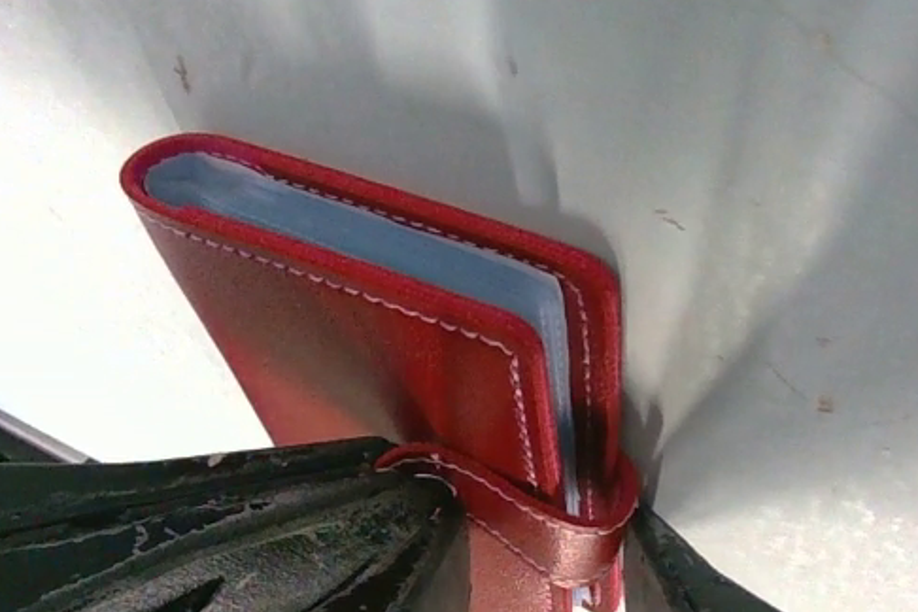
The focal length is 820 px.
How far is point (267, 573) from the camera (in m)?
0.12
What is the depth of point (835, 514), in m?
0.12
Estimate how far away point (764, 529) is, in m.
0.13
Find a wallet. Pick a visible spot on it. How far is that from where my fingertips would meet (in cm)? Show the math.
Where the fingertips would meet: at (545, 522), depth ≈ 14.9 cm
Wallet: at (410, 325), depth ≈ 10.8 cm
Ahead = object depth − fingertip depth = 10.8 − 14.9 = -4.1 cm
Right of the fingertips ≈ -1.8 cm
Down from the fingertips ≈ -3.1 cm
Straight-line distance = √(ahead² + right² + down²) = √((-4.1)² + (-1.8)² + (-3.1)²) = 5.4 cm
